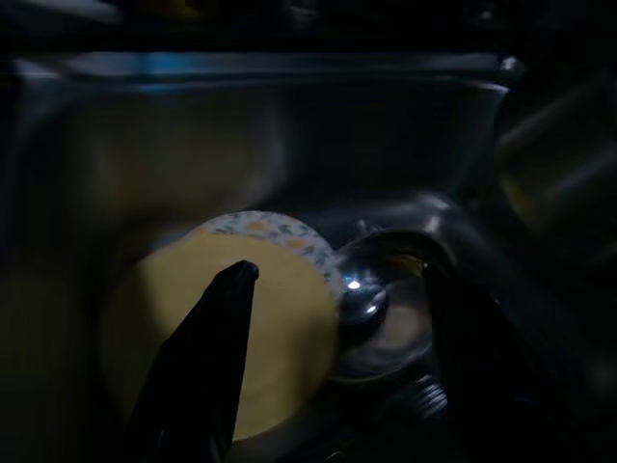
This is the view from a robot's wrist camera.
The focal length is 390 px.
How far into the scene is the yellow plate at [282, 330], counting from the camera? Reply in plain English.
About 0.364 m from the camera.

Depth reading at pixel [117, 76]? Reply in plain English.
Around 0.311 m.

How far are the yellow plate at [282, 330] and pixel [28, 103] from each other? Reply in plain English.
0.266 m or so.

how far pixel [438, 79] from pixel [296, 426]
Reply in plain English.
Roughly 0.379 m.

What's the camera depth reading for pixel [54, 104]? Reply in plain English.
Looks like 0.284 m.

